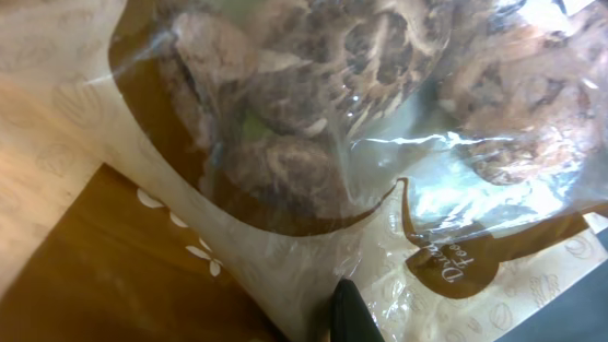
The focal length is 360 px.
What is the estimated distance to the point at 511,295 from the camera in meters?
0.157

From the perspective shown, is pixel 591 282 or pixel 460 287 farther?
pixel 591 282

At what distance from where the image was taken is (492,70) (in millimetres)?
155

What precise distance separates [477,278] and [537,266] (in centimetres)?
3.0

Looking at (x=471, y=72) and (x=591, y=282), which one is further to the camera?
(x=591, y=282)

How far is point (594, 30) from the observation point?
15.9 centimetres

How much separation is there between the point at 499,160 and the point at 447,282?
0.058 metres

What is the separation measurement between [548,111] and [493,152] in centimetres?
3.0

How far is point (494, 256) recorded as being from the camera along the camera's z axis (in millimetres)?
160

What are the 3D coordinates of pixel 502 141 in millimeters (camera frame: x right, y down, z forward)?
(86, -13, 155)

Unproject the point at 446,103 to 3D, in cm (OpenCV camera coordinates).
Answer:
(6.2, -2.9, 15.5)

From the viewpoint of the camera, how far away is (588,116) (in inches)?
6.31

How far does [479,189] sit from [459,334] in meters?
0.063

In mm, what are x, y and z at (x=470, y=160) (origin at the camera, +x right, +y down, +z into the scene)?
(72, -5, 156)

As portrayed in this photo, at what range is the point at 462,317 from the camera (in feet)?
0.506

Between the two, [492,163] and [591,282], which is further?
[591,282]

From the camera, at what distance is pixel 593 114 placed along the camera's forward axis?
0.527ft

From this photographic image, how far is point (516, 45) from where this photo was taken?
0.156 metres

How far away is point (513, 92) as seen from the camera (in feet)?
0.509

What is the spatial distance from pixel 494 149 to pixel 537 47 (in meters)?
0.049
